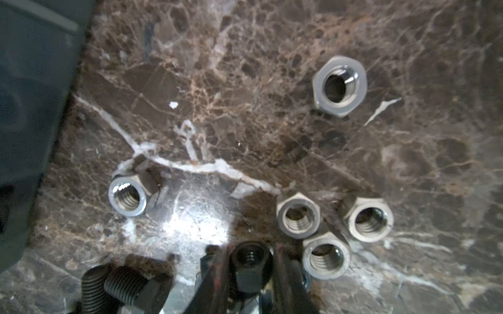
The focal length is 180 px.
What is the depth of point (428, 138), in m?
0.084
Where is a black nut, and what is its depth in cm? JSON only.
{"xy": [250, 256], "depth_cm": 9.3}
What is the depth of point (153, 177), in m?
0.100
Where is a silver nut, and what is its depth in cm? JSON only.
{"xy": [339, 81], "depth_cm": 8.1}
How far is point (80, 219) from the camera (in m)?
0.110
